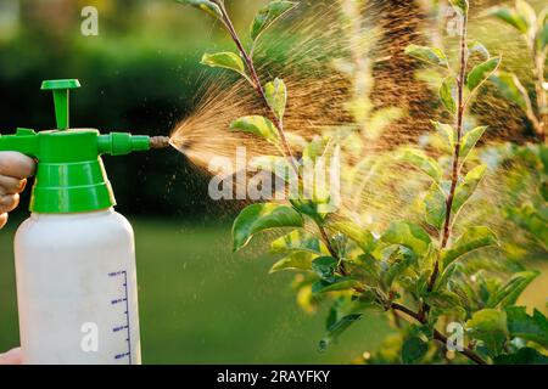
How wide is the white plastic container seen at (77, 288), for grasping purposes?
[a] 99 millimeters
[b] 165 millimeters
[c] 60 millimeters
a
Let me check the distance from the white plastic container seen at (77, 288) to the green leaf seen at (262, 221).
[a] 75 millimeters
[b] 164 millimeters
[c] 361 millimeters
b
How much distance separates the camera from the green leaf seen at (262, 221)?
[a] 1120 millimeters
[b] 2427 millimeters
a
